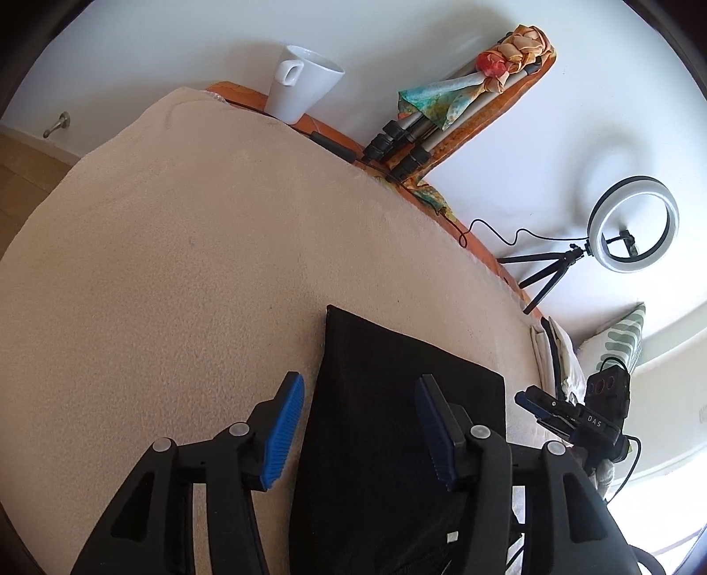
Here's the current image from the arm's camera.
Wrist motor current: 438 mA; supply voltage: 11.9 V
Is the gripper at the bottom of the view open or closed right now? It's open.
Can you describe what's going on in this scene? A black cloth lies on a broad surface covered in soft beige fabric, with the gripper's blue-padded fingers in front of it. Along the wall side are a white mug, some poles with a colourful scarf, and a ring light on a small tripod. Another black gripper with blue pads and a patterned cushion can be seen on the right.
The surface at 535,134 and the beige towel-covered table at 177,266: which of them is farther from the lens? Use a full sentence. Checking the surface at 535,134 against the beige towel-covered table at 177,266, the farther from the camera turns out to be the surface at 535,134.
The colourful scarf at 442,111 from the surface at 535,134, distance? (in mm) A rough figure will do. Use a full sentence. A string stretched from the colourful scarf at 442,111 to the surface at 535,134 would measure 180 mm.
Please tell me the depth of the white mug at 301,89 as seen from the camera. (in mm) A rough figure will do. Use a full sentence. The distance between the camera and the white mug at 301,89 comes out to 230 mm.
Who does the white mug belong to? Can't tell from the photo.
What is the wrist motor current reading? The wrist motor current is 438 mA.
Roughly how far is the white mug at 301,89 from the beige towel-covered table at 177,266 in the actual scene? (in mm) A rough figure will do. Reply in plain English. Straight-line distance, the white mug at 301,89 to the beige towel-covered table at 177,266: 241 mm.
